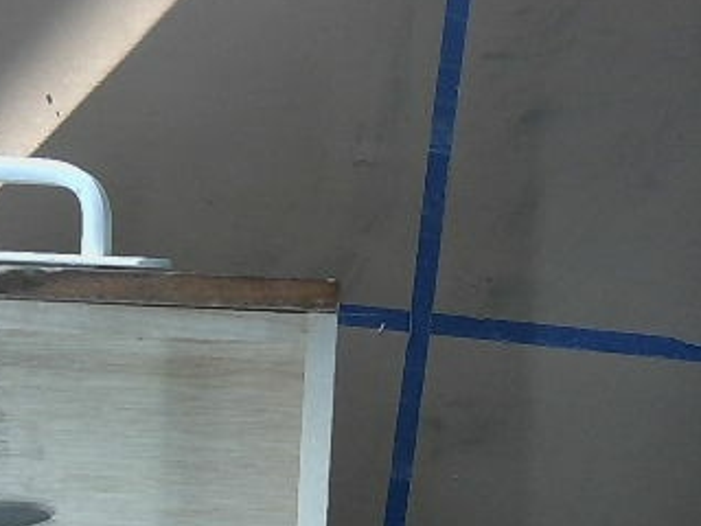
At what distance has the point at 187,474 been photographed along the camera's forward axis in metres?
0.354

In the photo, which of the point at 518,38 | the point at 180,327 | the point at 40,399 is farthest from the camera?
the point at 518,38

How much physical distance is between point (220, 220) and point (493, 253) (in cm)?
12.3

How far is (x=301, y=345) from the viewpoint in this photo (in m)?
0.356

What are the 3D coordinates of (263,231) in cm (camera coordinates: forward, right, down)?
(45.7, -3.9, -1.4)

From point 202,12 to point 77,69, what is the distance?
0.197ft

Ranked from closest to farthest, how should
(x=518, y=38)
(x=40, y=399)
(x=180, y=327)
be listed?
(x=180, y=327), (x=40, y=399), (x=518, y=38)

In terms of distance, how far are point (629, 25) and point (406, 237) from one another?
130 mm

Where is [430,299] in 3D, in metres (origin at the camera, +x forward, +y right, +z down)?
(0.461, 0.036, 0.016)

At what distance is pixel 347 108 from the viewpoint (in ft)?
1.480

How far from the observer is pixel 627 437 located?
1.537ft

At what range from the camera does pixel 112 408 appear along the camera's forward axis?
355 mm

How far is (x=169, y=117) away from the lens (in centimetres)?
45.1

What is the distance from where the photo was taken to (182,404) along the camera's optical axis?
355 mm

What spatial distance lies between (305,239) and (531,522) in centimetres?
16.9

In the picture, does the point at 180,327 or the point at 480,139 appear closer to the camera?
the point at 180,327

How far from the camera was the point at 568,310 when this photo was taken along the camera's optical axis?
46.2cm

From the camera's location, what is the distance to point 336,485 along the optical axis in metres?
0.470

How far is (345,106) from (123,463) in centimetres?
18.6

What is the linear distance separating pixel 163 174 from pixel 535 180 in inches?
6.47

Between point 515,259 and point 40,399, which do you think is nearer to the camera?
point 40,399

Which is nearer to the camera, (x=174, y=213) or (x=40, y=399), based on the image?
(x=40, y=399)

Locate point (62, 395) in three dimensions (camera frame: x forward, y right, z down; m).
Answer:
(0.355, -0.102, 0.047)
